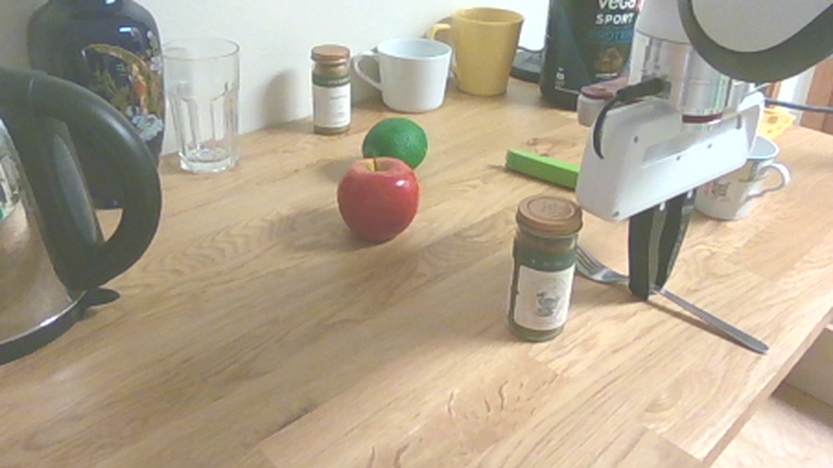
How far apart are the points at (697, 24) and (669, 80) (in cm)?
11.5
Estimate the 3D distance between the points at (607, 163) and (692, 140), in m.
0.10
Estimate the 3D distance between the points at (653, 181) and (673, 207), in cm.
7.6
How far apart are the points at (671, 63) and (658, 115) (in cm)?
3.8
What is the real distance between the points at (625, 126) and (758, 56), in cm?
12.2
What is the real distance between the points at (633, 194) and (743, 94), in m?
0.11
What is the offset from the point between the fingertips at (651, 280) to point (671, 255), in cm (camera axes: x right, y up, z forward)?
1.3, 2.4, -1.2
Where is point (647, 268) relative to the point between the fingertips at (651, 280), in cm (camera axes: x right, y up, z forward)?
-1.1, 1.5, -2.5
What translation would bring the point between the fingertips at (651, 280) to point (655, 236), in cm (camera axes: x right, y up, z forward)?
-1.1, 4.3, -4.3
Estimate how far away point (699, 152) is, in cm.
56.6
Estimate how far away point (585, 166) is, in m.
0.52
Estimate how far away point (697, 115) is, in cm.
53.5
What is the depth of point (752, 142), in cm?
61.7
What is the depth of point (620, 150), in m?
0.50
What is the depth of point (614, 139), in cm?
50.1
